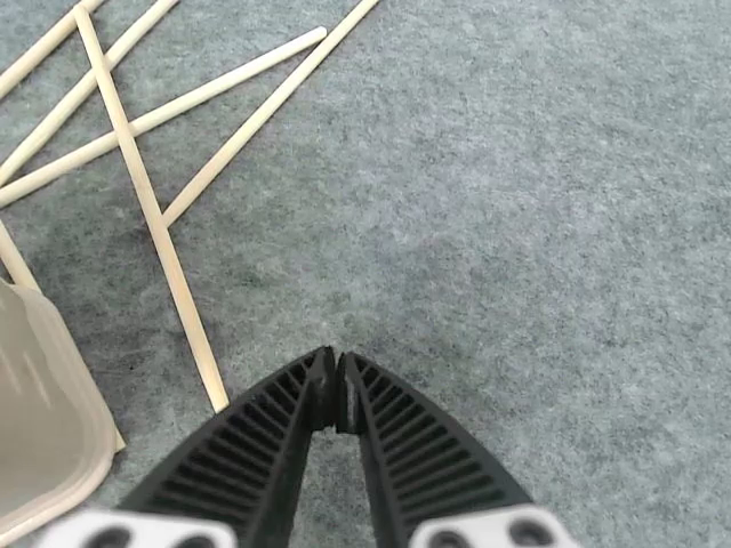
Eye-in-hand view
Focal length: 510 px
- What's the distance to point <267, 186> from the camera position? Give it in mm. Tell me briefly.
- Roughly 207 millimetres from the viewpoint.
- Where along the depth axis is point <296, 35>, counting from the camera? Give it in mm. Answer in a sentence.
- Point <296, 35> sits about 246 millimetres away.
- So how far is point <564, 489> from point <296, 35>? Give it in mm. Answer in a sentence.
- The distance is about 224 millimetres.
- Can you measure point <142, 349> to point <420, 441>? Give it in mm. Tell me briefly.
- ~113 millimetres
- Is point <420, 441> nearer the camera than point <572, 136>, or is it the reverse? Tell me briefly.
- Going with point <420, 441>.
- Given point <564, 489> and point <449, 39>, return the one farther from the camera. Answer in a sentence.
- Point <449, 39> is deeper.
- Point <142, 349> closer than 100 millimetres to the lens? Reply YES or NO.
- NO
